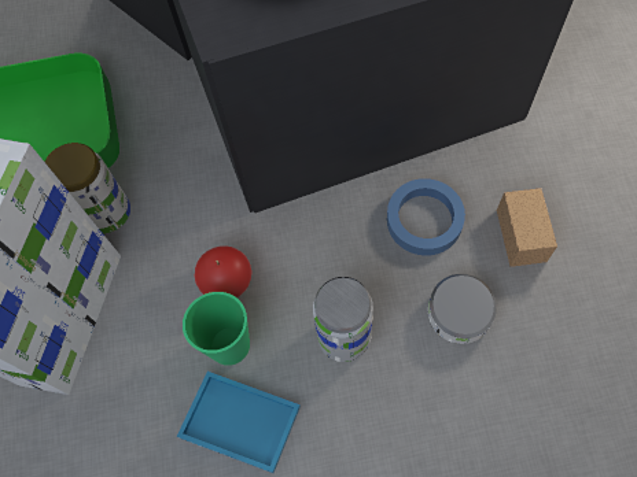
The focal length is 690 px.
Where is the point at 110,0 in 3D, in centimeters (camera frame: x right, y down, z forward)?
(-32.3, -37.5, 111.6)

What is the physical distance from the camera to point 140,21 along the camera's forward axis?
1087mm

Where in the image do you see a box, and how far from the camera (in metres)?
(3, 269), 0.688 metres

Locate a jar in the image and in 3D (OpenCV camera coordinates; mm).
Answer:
(343, 318), at (29, 86, 752)

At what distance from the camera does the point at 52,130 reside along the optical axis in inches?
40.41

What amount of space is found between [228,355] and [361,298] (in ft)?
0.57

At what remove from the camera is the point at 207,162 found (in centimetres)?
99.8

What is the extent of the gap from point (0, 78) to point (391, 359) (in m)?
0.69

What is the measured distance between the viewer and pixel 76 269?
830 millimetres

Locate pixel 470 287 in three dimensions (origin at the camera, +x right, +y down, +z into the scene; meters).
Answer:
(0.194, 0.062, 0.866)

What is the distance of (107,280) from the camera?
3.019 feet

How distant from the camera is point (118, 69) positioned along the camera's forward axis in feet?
3.51

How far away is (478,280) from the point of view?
0.87 meters

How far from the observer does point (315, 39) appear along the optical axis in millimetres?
680
